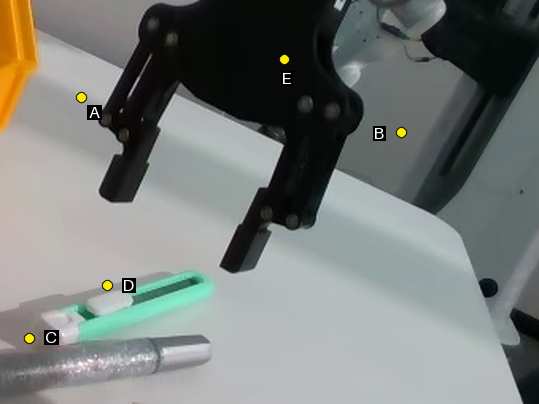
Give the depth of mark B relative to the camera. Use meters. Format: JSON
{"result_m": 2.363}

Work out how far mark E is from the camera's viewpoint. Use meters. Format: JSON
{"result_m": 0.325}

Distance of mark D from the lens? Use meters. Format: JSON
{"result_m": 0.429}

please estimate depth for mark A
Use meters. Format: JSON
{"result_m": 0.645}

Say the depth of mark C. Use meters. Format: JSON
{"result_m": 0.363}

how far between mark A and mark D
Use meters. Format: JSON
{"result_m": 0.248}

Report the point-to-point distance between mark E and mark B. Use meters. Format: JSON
{"result_m": 2.064}

